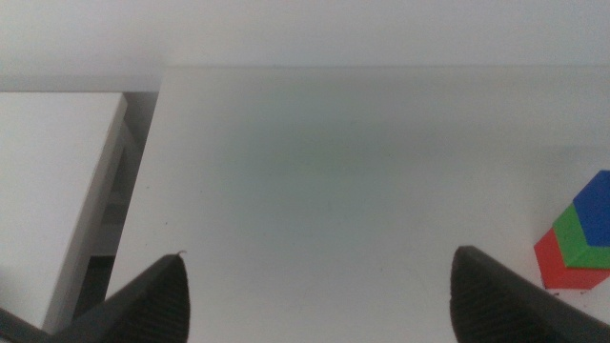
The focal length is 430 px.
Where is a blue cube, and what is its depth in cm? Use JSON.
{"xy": [592, 200], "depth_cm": 39.7}
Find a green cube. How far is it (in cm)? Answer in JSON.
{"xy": [583, 256], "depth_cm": 41.8}
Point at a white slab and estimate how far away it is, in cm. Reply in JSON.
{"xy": [60, 127], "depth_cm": 60.1}
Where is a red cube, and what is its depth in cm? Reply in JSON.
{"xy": [564, 277], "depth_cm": 45.5}
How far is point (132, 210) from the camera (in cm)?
52.7
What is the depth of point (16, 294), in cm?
46.1
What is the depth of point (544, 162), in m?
0.572
